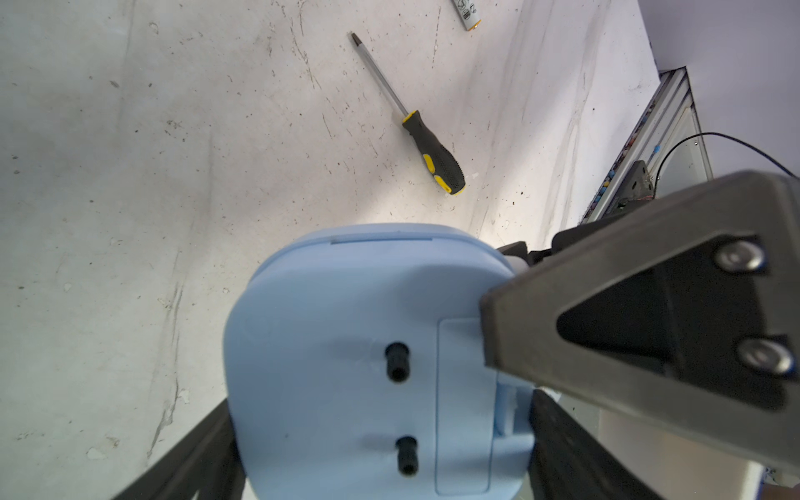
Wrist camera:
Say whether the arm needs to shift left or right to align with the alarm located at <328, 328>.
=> left
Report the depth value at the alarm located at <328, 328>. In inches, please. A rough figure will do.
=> Approximately 3 inches.
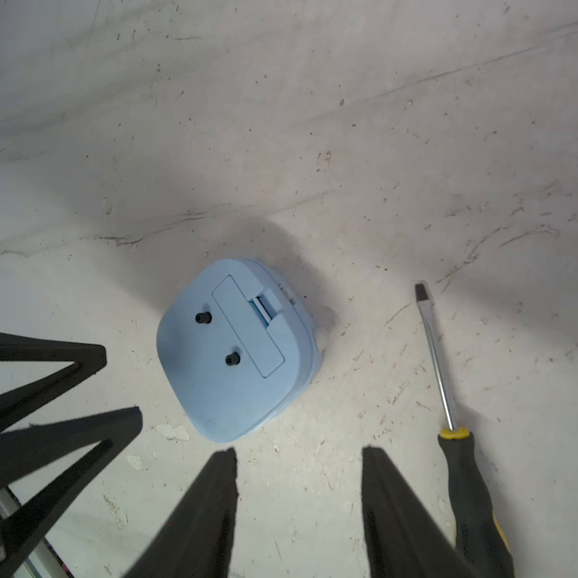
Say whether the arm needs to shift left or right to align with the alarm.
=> left
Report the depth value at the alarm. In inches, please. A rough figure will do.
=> Approximately 7 inches.
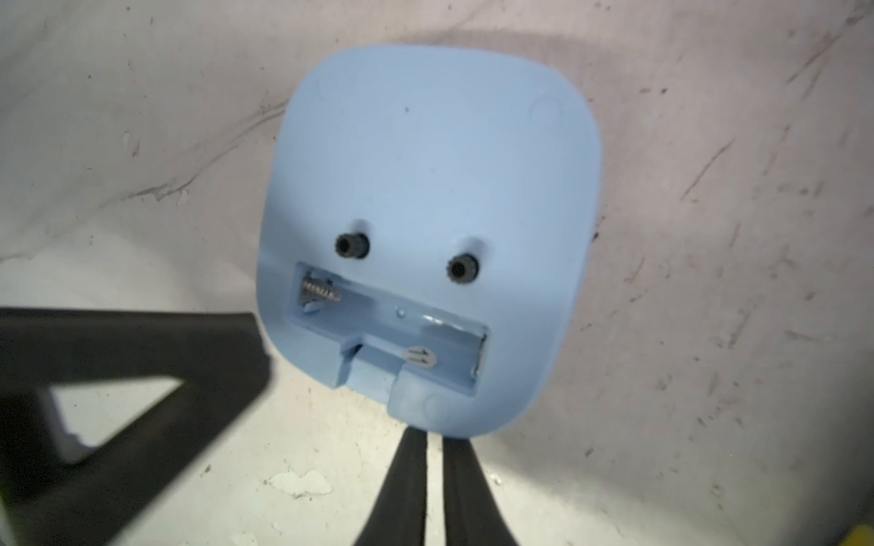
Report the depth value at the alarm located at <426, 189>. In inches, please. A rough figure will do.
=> Approximately 3 inches.
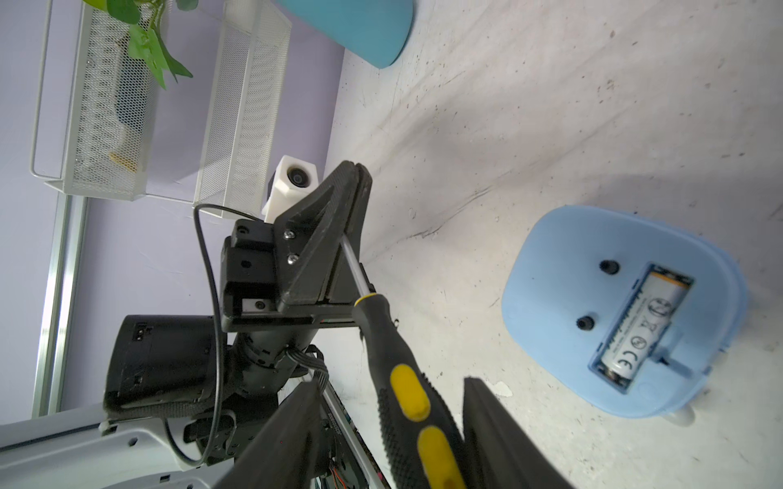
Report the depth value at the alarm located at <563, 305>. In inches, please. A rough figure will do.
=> Approximately 6 inches.
